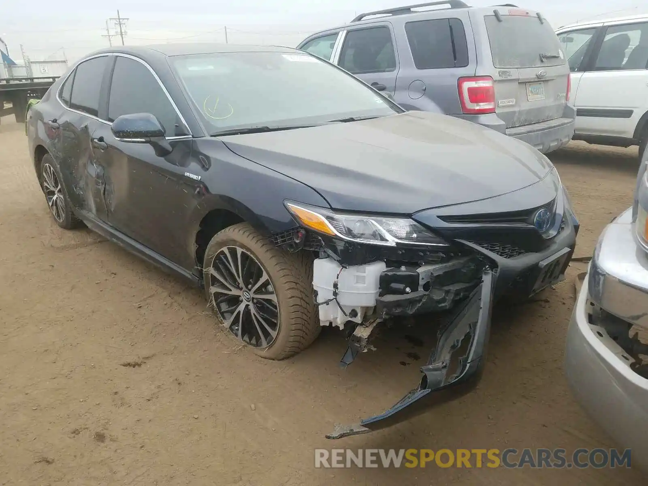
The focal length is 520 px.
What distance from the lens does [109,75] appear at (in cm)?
371

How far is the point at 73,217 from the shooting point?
4.68 meters

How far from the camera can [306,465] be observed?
2.15 m

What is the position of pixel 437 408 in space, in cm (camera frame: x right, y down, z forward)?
(45, 65, 206)

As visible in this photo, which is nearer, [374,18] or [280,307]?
[280,307]

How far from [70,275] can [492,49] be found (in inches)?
171

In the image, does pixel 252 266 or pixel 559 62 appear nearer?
pixel 252 266

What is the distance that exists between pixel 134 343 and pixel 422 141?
6.57 ft

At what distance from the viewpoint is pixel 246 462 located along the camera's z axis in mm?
2170

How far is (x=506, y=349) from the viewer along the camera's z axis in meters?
2.83

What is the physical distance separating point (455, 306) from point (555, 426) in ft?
2.24

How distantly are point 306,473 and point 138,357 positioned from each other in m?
1.28

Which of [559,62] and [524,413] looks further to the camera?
[559,62]

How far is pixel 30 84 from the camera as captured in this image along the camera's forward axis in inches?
506

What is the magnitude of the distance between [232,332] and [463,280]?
141 centimetres

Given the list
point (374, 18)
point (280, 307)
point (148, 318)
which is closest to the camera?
point (280, 307)

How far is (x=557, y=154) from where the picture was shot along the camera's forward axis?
784 cm

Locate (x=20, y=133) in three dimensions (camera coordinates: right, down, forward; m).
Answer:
(-7.31, -2.62, 12.58)

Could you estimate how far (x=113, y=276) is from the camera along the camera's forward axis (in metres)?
3.94

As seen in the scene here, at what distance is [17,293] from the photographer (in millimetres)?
3713

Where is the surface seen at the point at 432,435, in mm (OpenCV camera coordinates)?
(474, 841, 2289)

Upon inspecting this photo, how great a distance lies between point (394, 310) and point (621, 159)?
21.7 feet

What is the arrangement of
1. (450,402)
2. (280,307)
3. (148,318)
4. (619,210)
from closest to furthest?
(450,402)
(280,307)
(148,318)
(619,210)
